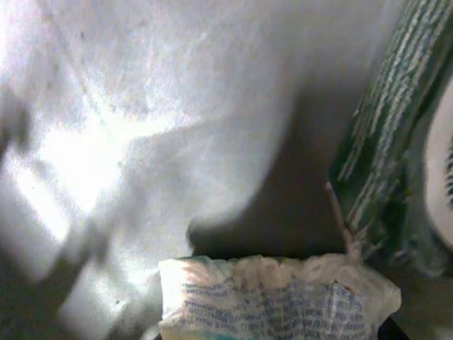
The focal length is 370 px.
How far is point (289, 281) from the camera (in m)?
0.083
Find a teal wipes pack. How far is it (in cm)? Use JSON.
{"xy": [272, 323], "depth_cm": 7.8}
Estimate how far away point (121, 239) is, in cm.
9.3
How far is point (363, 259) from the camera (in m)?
0.086
